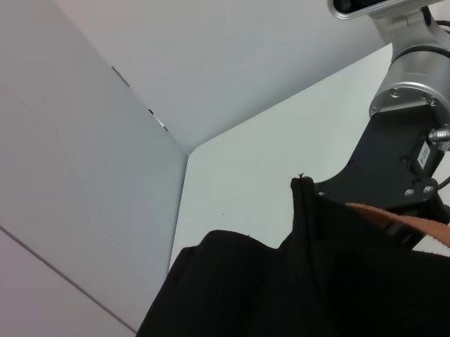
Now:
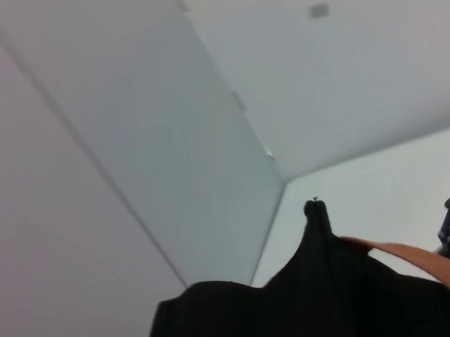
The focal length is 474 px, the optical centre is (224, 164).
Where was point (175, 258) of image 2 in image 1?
[75, 272]
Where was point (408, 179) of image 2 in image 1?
[304, 132]
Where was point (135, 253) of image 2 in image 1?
[25, 282]
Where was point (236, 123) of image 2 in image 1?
[121, 102]
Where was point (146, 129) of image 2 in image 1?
[10, 134]
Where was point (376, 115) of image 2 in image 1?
[263, 69]
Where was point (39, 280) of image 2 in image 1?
out of view
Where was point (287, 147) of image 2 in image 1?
[181, 116]
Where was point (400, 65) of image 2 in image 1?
[278, 15]
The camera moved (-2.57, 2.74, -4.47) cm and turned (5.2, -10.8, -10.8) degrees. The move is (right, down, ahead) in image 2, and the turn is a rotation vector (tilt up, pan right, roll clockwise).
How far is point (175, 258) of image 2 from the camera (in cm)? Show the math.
Same point in image 1: (75, 272)
Lens distortion: small
Corrected for the turn = (75, 272) rotated by (-5.2, 10.8, 10.8) degrees = (145, 291)
Parallax in y = 291 − 258 = 33 px
Pixels from centre = 291 − 164 = 127 px
Depth = (focal length × move down − pixels from centre × move ahead) / parallax = (474 × 2.74 − 127 × (-4.47)) / 33 = (1298.76 − (-567.69)) / 33 = 1866.45 / 33 = 56.6 cm
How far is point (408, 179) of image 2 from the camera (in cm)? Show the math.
Same point in image 1: (304, 132)
Lens distortion: small
Corrected for the turn = (304, 132) rotated by (-5.2, 10.8, 10.8) degrees = (400, 199)
Parallax in y = 199 − 179 = 20 px
Pixels from centre = 199 − 164 = 35 px
Depth = (focal length × move down − pixels from centre × move ahead) / parallax = (474 × 2.74 − 35 × (-4.47)) / 20 = (1298.76 − (-156.45)) / 20 = 1455.21 / 20 = 72.8 cm
